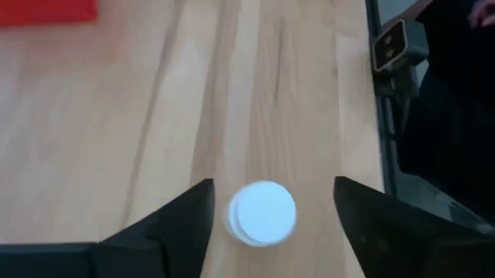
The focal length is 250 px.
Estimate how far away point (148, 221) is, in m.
0.068
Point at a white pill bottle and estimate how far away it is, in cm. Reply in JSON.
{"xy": [263, 214], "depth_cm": 15.6}
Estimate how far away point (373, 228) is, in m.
0.077
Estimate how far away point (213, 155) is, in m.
0.231
